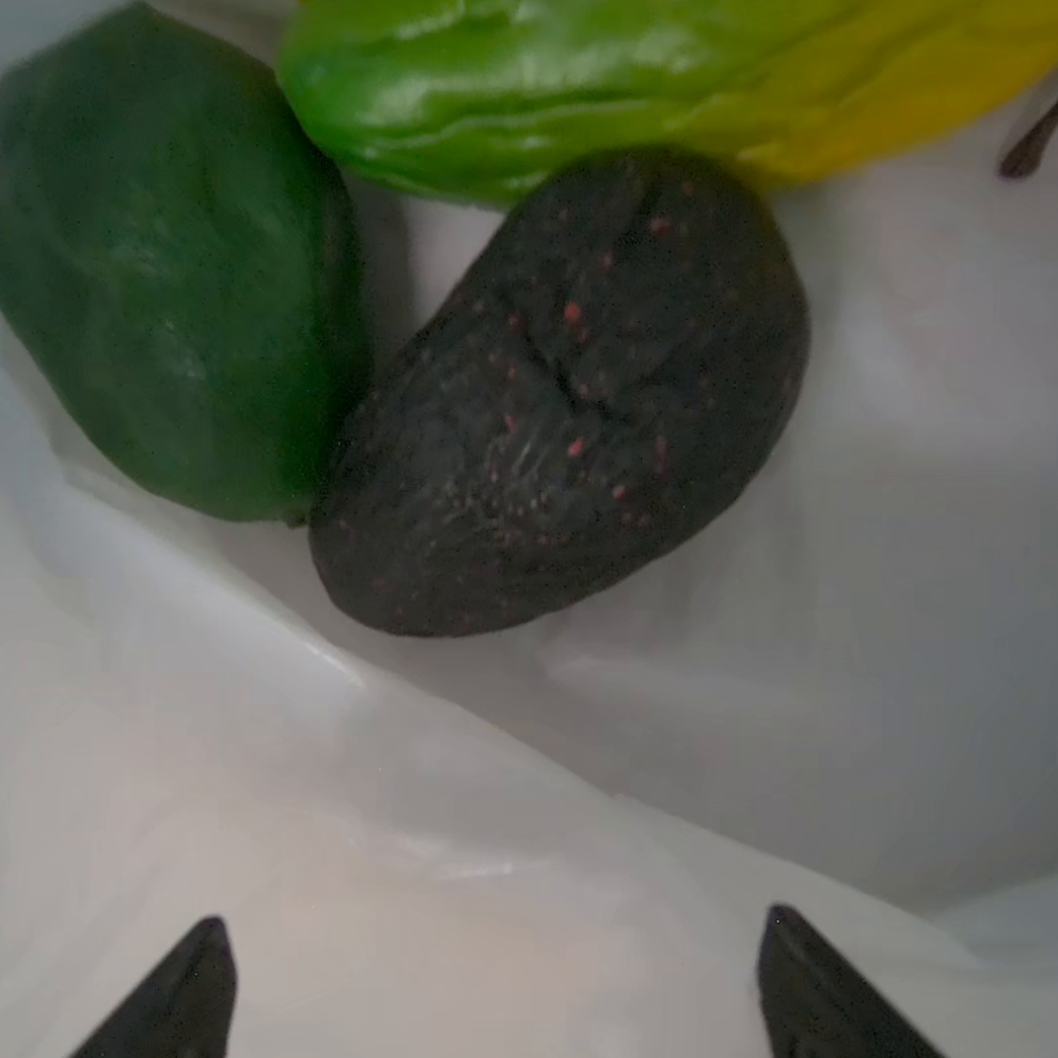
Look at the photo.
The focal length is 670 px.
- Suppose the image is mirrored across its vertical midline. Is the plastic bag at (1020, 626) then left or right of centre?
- Left.
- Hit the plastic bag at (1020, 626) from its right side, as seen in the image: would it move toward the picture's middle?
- Yes.
